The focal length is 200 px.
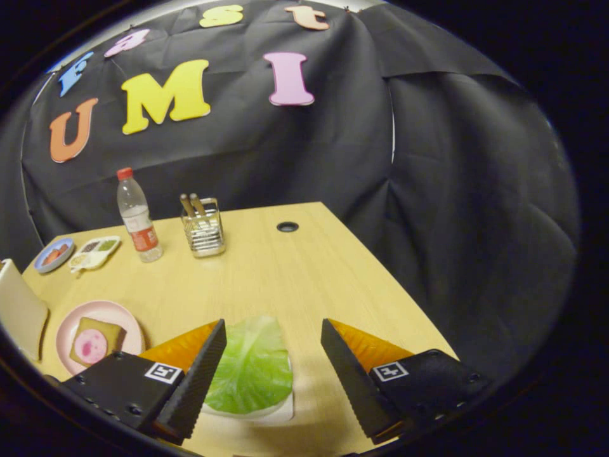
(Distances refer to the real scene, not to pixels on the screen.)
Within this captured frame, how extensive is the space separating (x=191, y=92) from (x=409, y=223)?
1013mm

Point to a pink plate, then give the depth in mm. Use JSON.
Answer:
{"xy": [122, 315], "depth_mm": 183}

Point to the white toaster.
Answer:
[17, 308]

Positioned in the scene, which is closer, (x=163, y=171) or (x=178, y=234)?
(x=178, y=234)

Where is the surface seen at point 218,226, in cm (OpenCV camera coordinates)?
(-17.6, -0.4, 39.5)

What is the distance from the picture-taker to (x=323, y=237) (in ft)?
1.589

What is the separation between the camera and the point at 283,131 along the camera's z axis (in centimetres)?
66.4

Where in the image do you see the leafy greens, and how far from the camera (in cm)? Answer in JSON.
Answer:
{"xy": [248, 368], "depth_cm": 17.0}

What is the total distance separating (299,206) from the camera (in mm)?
646

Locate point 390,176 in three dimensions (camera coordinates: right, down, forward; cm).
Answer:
(37.7, -25.8, 80.3)

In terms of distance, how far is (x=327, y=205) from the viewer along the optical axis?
857 millimetres

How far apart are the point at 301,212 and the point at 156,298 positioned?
46.5 centimetres

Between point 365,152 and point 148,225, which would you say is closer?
point 148,225

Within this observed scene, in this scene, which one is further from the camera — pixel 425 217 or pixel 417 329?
pixel 425 217

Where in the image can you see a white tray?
(283,412)

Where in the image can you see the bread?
(98,341)

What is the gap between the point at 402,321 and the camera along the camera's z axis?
0.835ft

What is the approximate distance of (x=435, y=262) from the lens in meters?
0.652

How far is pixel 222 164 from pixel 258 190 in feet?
0.577

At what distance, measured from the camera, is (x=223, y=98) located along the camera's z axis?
0.533m

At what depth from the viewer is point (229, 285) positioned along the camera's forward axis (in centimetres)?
32.5

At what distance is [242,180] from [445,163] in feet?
2.422
